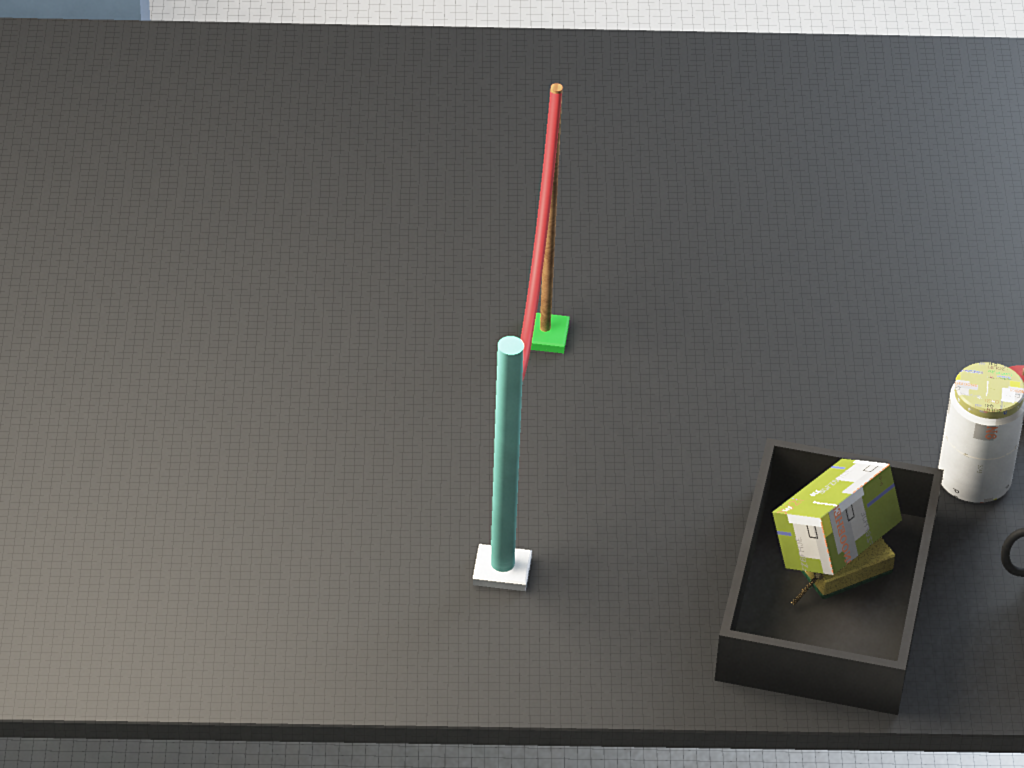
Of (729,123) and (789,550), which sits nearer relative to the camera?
(789,550)

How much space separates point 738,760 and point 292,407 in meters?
0.929

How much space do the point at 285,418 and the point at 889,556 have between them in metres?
0.714

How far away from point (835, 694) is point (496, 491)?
1.389 feet

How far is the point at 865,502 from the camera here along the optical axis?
392.0 centimetres

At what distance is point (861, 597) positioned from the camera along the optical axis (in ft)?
12.974

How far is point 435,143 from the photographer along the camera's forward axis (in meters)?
4.471

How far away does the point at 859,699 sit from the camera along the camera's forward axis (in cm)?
383.7

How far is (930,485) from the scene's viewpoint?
13.136 ft

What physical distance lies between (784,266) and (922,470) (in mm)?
432

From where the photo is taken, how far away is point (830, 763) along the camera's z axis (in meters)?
4.724

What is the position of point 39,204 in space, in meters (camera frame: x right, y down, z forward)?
(-0.576, -0.219, 4.372)

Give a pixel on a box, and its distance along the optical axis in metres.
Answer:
(837, 516), 3.884 metres

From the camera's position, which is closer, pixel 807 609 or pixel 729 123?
pixel 807 609

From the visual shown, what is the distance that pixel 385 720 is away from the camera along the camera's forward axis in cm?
381.7

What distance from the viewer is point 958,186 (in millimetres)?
4441

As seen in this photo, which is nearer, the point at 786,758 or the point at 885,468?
the point at 885,468

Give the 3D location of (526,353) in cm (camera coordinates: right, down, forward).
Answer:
(1.6, -3.3, 391.4)
